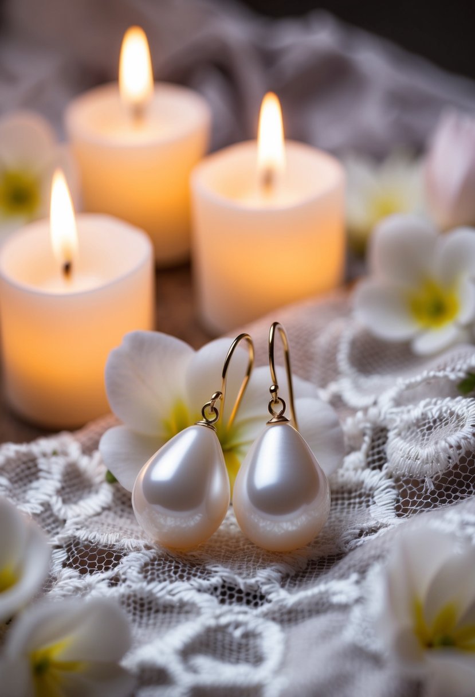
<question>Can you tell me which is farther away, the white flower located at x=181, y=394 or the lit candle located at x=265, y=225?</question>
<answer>the lit candle</answer>
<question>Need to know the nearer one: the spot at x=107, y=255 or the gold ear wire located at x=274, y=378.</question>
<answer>the gold ear wire located at x=274, y=378</answer>
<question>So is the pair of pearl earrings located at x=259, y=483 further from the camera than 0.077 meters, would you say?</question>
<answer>yes</answer>
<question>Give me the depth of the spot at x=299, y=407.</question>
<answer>approximately 20.4 centimeters</answer>
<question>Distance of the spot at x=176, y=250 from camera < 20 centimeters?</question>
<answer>no</answer>
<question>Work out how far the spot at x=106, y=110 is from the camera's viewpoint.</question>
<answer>approximately 29.9 centimeters</answer>
